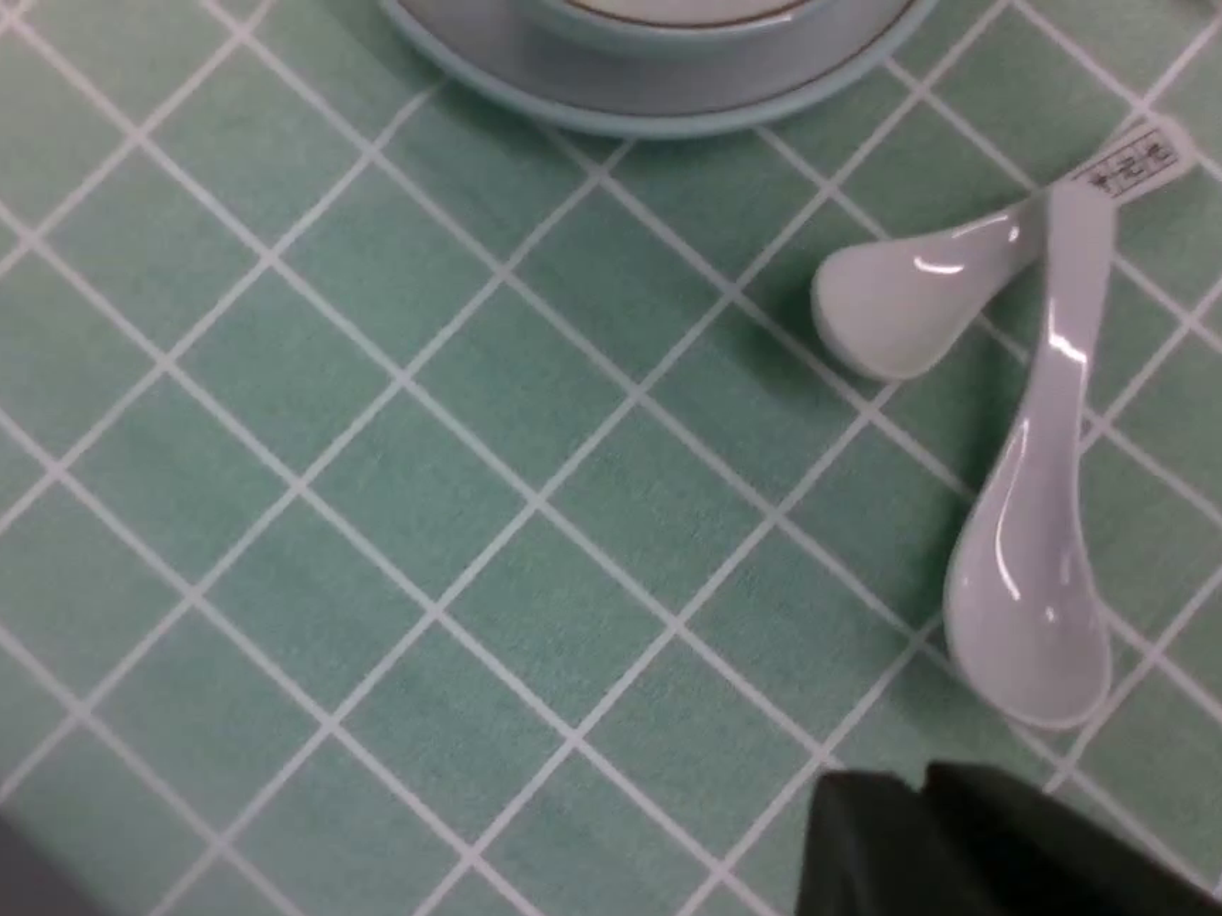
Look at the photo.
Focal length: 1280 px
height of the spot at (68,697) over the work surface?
about 0.0 centimeters

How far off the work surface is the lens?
about 32.5 centimeters

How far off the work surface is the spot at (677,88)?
about 1.9 centimeters

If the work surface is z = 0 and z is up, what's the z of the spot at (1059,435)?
about 1.5 centimeters

